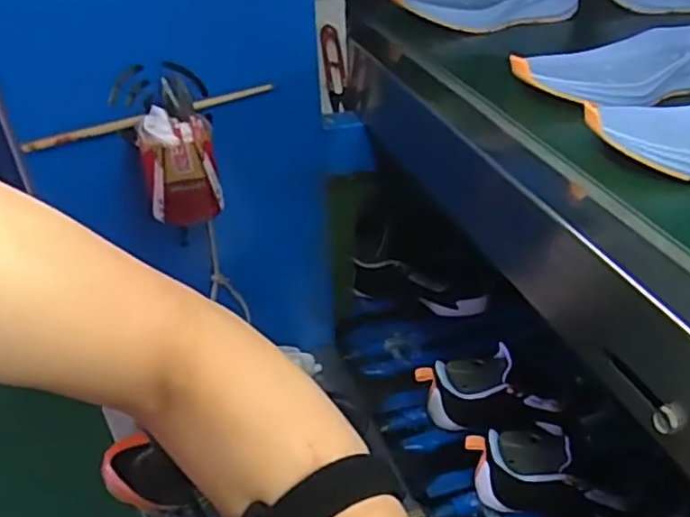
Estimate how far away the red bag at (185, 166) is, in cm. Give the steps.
Opposite edges: (157, 106), (180, 226)
Actual size ~ 11.5 cm
Apparent size = sqrt((180 - 157)**2 + (226 - 106)**2) = 122 px
Focal length ~ 660 px
Distance from the camera = focal length * actual size / apparent size = 660 * 11.5 / 122 = 62.2 cm
